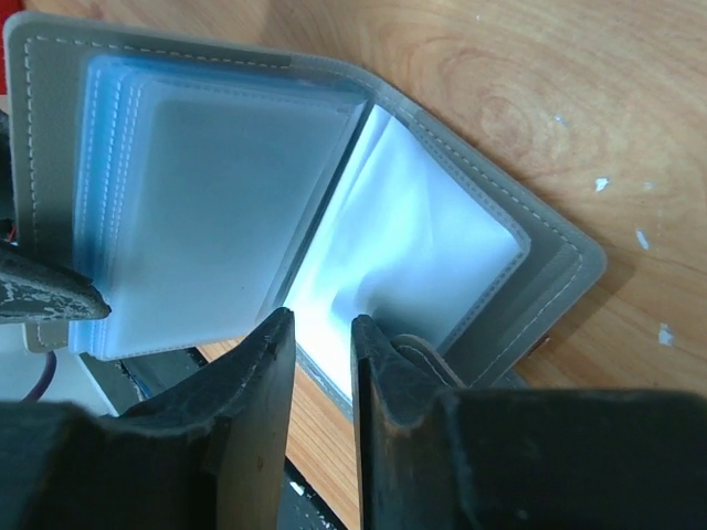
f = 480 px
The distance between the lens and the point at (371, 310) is 147 mm.
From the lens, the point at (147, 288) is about 131 mm away.
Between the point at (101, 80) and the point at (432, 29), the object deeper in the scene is the point at (432, 29).
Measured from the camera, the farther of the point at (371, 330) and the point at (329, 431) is the point at (329, 431).
